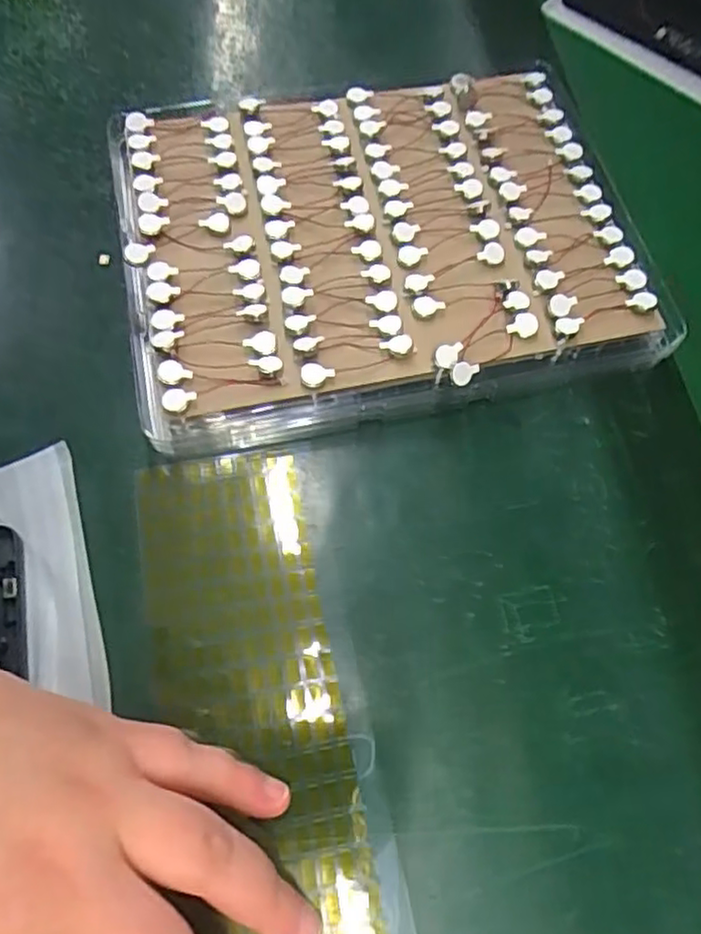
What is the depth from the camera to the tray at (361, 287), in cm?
28.5
